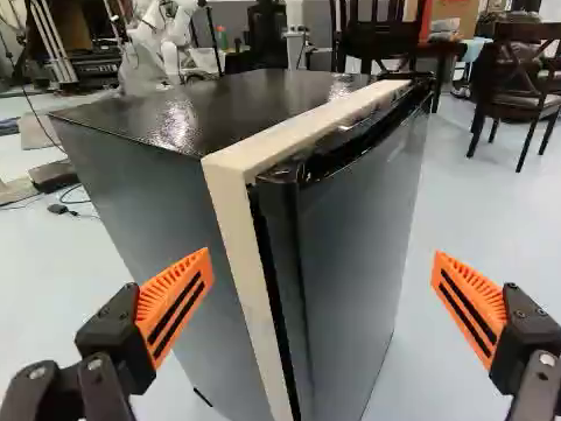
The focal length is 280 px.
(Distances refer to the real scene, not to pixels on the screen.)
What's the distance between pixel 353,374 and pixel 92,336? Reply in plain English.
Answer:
roughly 0.576 metres
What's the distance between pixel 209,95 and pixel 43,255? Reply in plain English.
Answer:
roughly 1.461 metres
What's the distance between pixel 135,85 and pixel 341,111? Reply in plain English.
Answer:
roughly 3.166 metres
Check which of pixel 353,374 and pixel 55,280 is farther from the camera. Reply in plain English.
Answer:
Pixel 55,280.
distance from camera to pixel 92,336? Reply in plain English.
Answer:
Roughly 0.101 metres.
